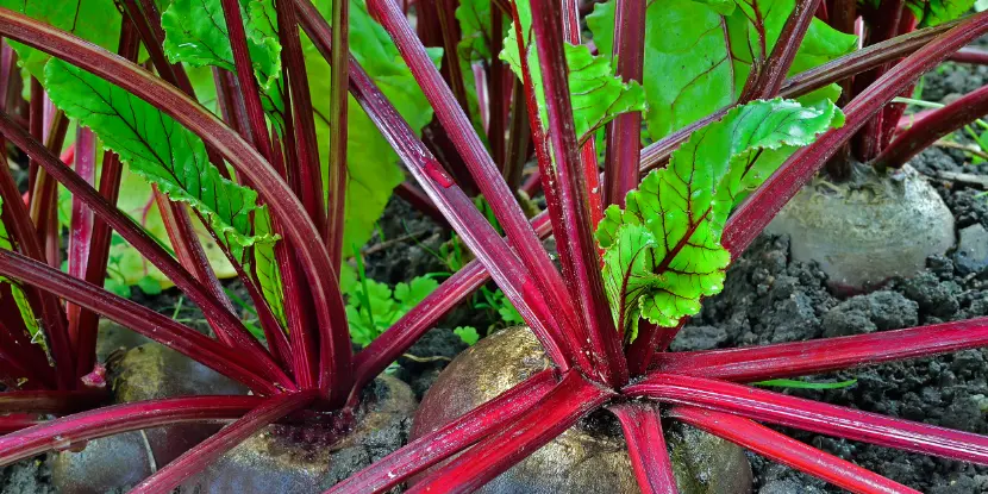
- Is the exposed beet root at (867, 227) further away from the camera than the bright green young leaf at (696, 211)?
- Yes.
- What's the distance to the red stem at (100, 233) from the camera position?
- 19.1 inches.
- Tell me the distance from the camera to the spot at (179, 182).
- 16.6 inches.
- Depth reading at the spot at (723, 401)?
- 15.7 inches.
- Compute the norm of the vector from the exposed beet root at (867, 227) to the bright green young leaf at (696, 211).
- 7.1 inches.
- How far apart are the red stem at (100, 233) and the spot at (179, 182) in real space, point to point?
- 3.2 inches.
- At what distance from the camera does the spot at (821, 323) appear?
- 20.5 inches.
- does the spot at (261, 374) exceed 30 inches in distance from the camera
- No.
